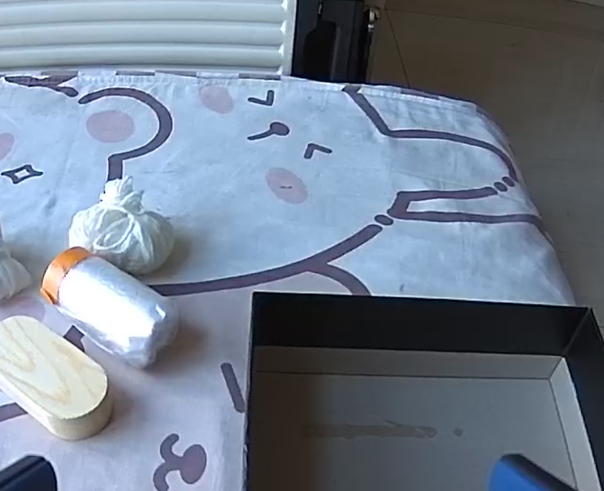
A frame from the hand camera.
The surface at (401, 317) is at a depth of 0.354 m.
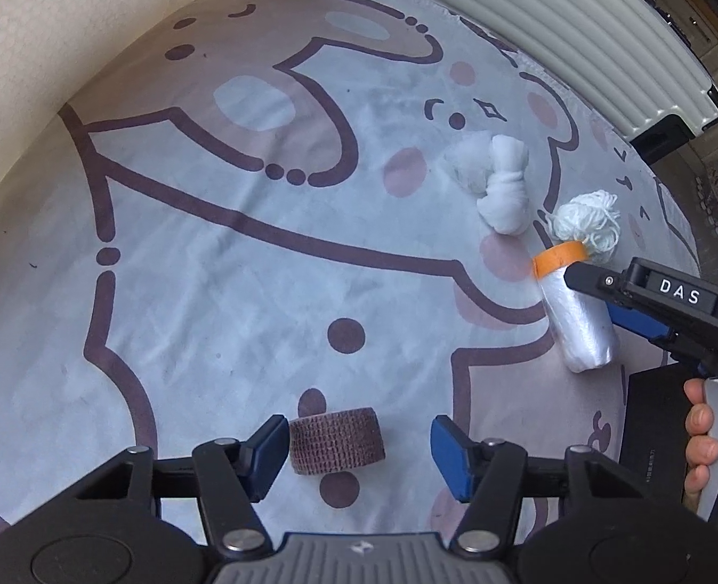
The surface at (315, 439) is at a depth of 0.161 m.
